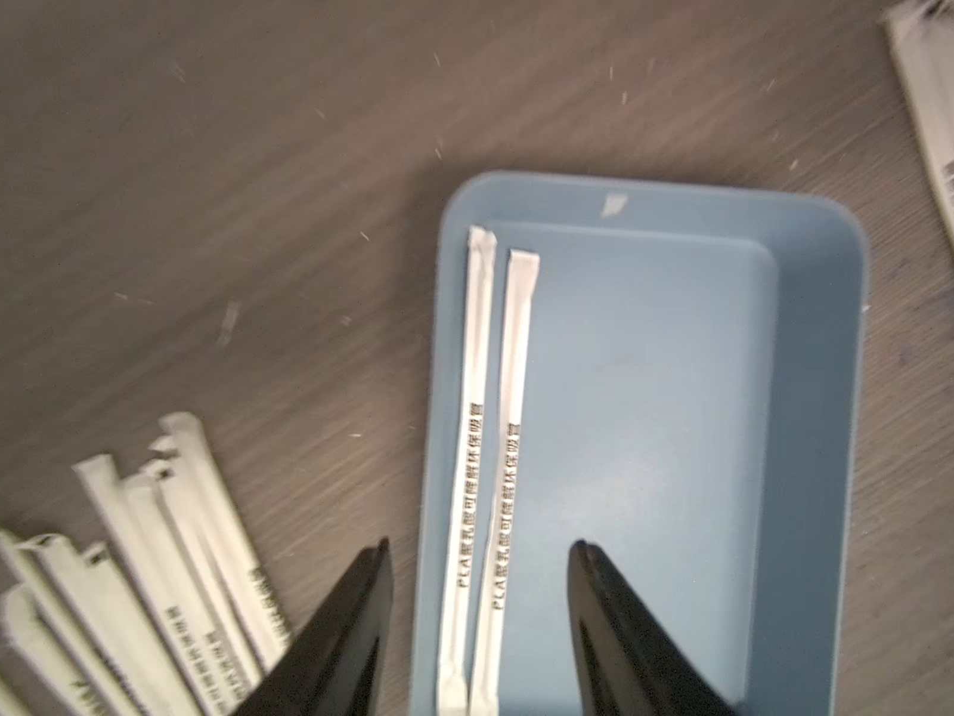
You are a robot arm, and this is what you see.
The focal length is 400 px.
50 mm forward along the gripper axis — would that still leave it short of the storage box near (820, 401)?
Answer:
yes
What's the sideways correction so the jaws line up with the storage box near (820, 401)? A rough figure will do.
Answer:
right 161 mm
